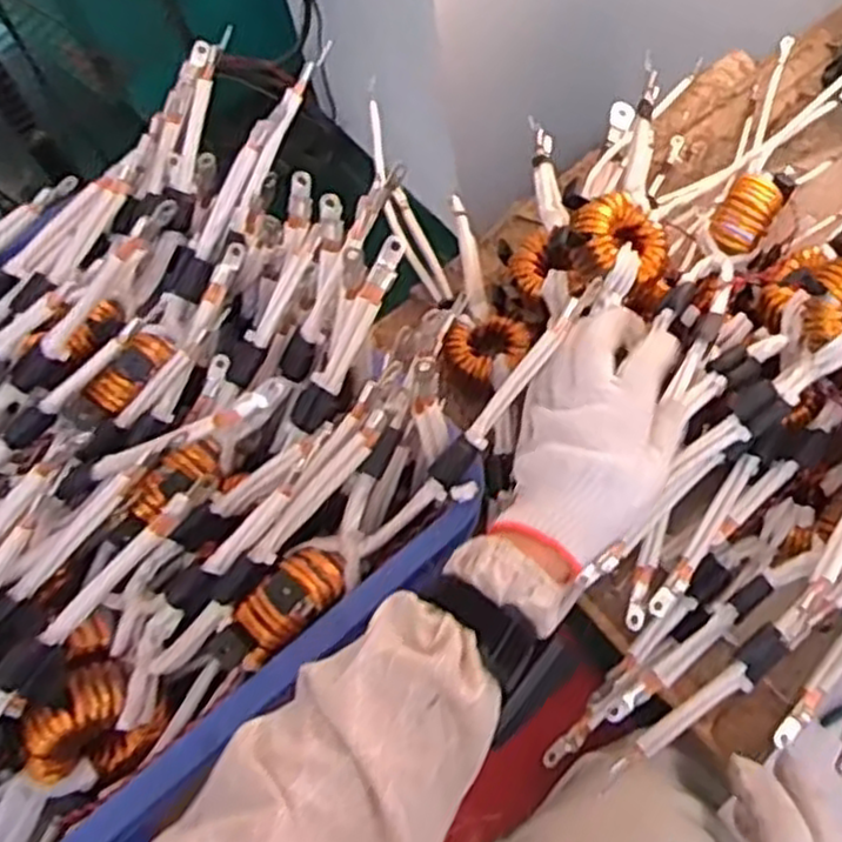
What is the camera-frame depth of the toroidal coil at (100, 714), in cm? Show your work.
Opposite edges: (23, 719), (166, 719)
Real size parallel to the image plane ≈ 8.4 cm
Size in pixels = 166 - 23 = 143 px
Focal length ≈ 840 px
Depth = focal length · real size / size in pixels = 840 · 8.4 / 143 = 49.3 cm
